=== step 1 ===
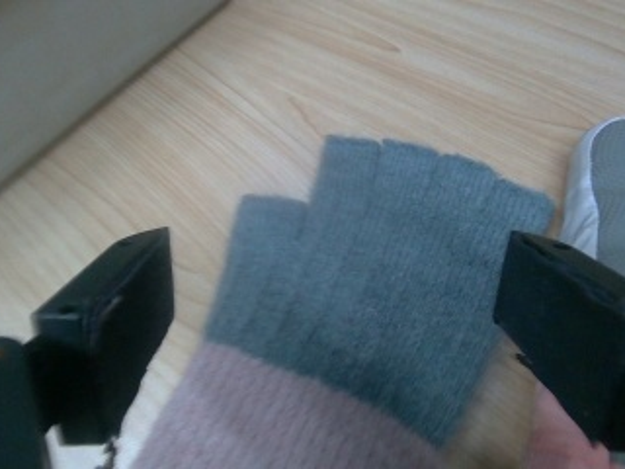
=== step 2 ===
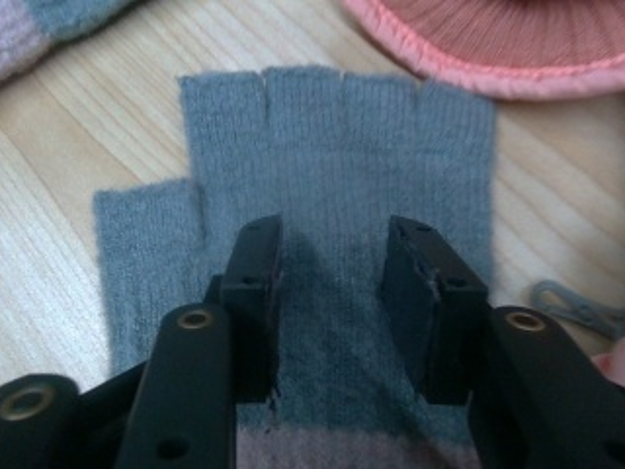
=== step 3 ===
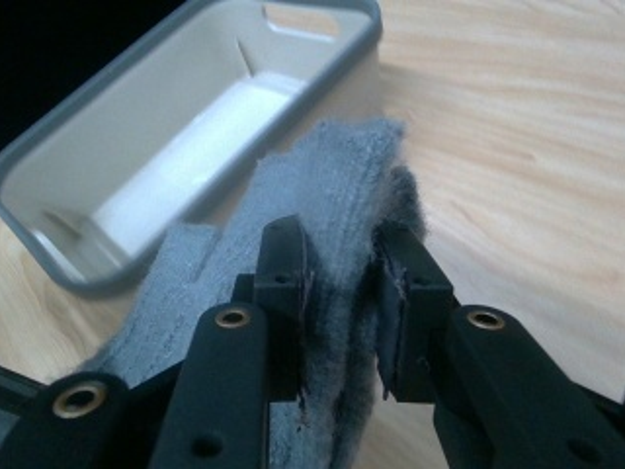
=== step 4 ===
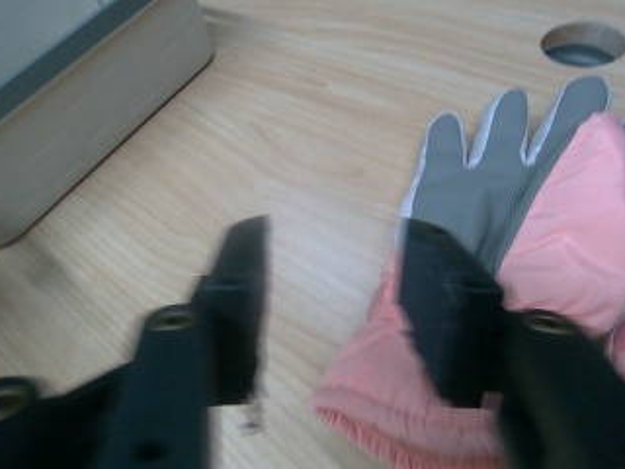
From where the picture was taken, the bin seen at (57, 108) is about 26.7 cm away.
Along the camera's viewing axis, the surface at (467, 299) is 7.6 cm out.
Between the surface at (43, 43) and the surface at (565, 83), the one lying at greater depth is the surface at (43, 43).
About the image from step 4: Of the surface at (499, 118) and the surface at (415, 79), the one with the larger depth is the surface at (415, 79).
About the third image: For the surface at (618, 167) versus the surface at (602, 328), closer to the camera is the surface at (602, 328).
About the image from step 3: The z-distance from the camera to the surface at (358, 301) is 9.2 cm.
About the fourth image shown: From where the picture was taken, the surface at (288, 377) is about 20.2 cm away.
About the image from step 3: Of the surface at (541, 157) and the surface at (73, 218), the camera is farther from the surface at (73, 218).
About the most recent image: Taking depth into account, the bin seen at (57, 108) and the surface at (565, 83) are 32.5 cm apart.
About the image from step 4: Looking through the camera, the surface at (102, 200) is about 29.3 cm away.
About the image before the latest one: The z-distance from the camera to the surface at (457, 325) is 7.0 cm.
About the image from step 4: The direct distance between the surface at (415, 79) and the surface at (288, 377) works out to 22.1 cm.
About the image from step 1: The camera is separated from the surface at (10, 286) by 17.6 cm.
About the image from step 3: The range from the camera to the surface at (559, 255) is 24.4 cm.
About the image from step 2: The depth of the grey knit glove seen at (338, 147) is 10.8 cm.
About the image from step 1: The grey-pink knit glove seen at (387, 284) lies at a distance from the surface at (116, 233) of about 12.0 cm.
